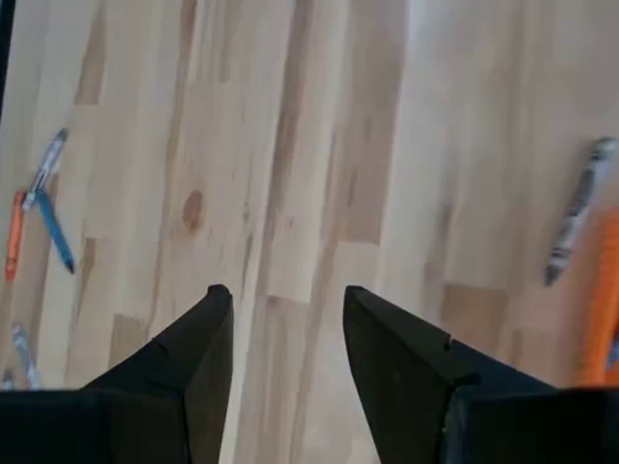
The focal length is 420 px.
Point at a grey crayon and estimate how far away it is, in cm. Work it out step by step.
Location: (580, 210)
Edges: (551, 284), (606, 137)
Apparent size = √((606 - 551)² + (284 - 137)²) = 157 px
Real size ≈ 9.3 cm
Depth = focal length · real size / apparent size = 420 · 9.3 / 157 = 24.9 cm
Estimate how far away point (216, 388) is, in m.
0.077
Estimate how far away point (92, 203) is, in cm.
39.1
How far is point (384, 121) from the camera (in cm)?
29.5
